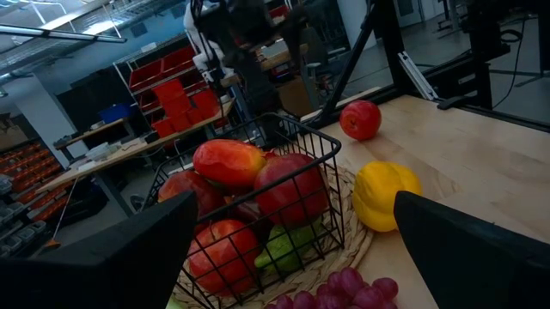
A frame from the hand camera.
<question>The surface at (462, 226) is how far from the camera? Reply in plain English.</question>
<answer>Looking through the camera, the surface at (462, 226) is about 3.0 inches away.</answer>
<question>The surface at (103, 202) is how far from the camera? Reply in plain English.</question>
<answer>Looking through the camera, the surface at (103, 202) is about 144.9 inches away.</answer>
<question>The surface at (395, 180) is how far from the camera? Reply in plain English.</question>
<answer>Looking through the camera, the surface at (395, 180) is about 12.1 inches away.</answer>
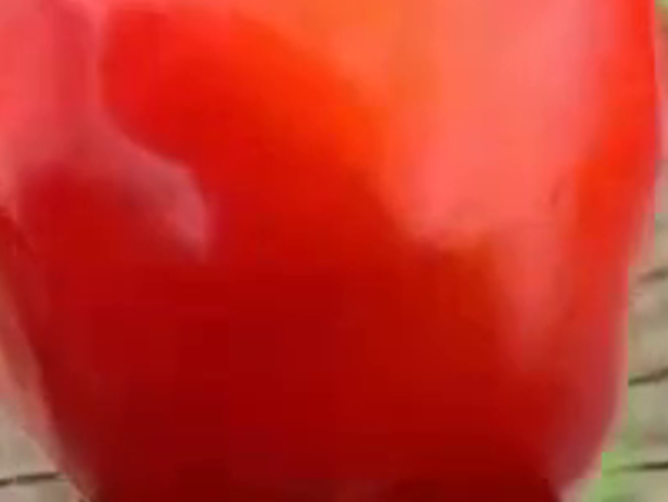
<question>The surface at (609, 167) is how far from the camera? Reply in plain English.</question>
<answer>Looking through the camera, the surface at (609, 167) is about 3.2 inches away.</answer>
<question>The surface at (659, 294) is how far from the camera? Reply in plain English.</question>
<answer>Looking through the camera, the surface at (659, 294) is about 16.6 inches away.</answer>
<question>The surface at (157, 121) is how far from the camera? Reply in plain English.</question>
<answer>Looking through the camera, the surface at (157, 121) is about 2.7 inches away.</answer>
